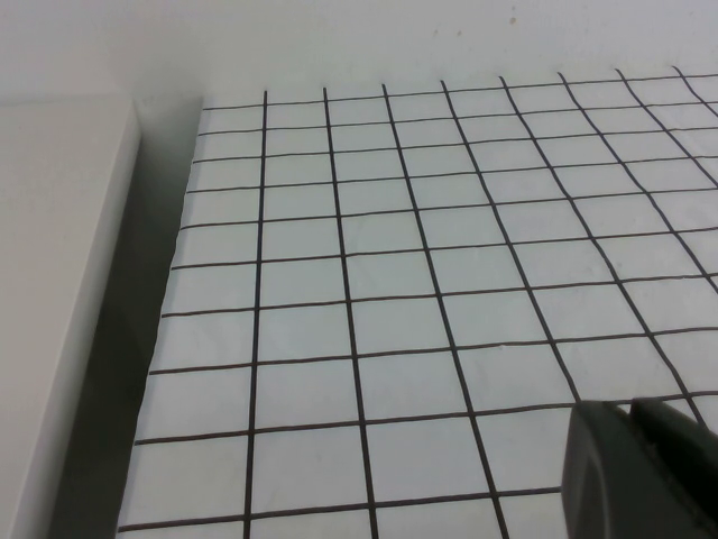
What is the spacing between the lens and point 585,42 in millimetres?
585

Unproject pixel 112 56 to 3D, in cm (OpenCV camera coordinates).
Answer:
(-19.8, -18.2, 56.0)

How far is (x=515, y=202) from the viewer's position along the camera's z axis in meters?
0.448

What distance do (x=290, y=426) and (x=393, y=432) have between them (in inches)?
1.87

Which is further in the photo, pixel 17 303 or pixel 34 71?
pixel 34 71

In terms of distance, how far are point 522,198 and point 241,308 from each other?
202 mm

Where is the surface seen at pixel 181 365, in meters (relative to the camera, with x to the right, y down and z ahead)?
(-0.088, 0.044, 0.345)

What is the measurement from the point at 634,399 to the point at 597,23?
15.37 inches

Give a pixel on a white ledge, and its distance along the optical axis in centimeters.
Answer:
(56,292), 39.1 centimeters

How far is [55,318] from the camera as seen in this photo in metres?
0.374

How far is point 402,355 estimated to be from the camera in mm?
345

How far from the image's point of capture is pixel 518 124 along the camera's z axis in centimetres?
53.0

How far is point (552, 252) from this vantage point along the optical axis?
407mm

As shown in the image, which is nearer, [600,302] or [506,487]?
[506,487]

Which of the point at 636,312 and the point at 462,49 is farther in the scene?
the point at 462,49

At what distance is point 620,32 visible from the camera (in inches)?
22.90

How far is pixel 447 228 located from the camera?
16.90 inches

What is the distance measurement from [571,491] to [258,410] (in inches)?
8.95
